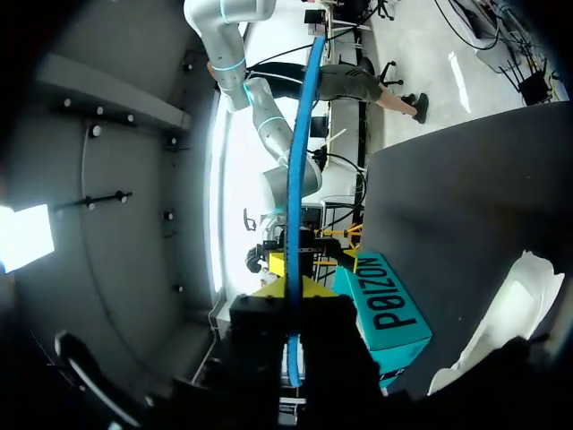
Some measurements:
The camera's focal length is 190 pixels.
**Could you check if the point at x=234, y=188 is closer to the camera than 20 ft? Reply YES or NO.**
YES

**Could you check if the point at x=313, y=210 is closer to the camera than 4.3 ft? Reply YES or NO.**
NO

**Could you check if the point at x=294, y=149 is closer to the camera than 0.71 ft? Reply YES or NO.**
YES

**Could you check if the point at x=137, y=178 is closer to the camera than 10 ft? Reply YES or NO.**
YES

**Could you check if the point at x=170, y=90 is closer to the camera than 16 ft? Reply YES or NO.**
YES

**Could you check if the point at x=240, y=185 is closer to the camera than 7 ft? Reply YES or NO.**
NO

